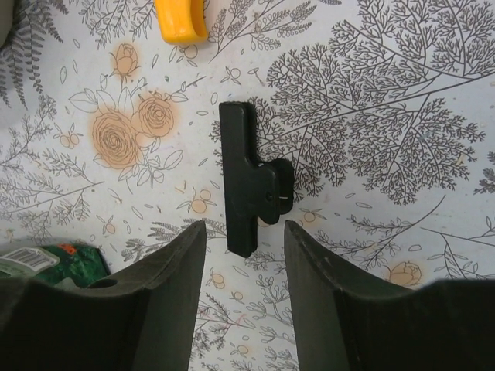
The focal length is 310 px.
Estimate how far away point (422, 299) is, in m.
0.038
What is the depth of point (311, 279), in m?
0.086
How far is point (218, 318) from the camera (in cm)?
24.7
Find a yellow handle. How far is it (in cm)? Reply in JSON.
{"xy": [181, 19], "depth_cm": 15.2}
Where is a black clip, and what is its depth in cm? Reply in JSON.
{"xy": [258, 187], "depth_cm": 17.6}
